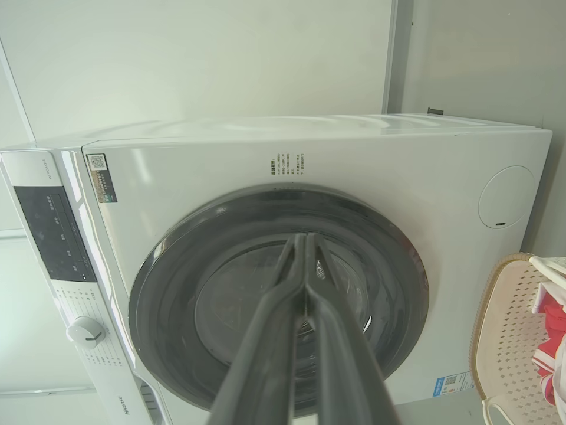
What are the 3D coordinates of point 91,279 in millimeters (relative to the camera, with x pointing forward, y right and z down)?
(493, -309, 109)

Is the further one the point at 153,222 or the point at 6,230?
the point at 6,230

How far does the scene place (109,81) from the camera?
36.83 inches

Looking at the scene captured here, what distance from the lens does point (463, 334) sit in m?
0.535

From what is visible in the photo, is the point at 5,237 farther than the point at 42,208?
Yes

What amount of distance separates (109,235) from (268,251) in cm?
23.6

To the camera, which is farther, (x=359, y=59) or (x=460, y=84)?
(x=359, y=59)

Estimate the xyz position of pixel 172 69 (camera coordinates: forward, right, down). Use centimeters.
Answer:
(92.8, -32.4, -42.2)

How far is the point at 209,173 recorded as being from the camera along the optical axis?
42.3 cm

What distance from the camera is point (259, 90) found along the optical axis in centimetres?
95.7

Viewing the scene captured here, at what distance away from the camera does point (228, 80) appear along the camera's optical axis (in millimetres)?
943

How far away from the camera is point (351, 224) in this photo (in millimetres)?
424

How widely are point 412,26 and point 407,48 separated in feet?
0.210

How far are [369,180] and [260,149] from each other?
0.165 meters

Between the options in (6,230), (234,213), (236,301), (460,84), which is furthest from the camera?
(6,230)

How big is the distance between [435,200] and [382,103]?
0.653m

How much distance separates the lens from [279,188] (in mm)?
403

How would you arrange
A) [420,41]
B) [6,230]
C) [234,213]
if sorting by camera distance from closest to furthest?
[234,213], [420,41], [6,230]

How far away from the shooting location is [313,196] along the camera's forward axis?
40.5 cm

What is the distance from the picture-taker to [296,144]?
1.350ft

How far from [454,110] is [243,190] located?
61.5cm

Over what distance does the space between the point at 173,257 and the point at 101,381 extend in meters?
0.352

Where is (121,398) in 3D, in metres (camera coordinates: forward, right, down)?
(0.579, -0.324, 0.373)
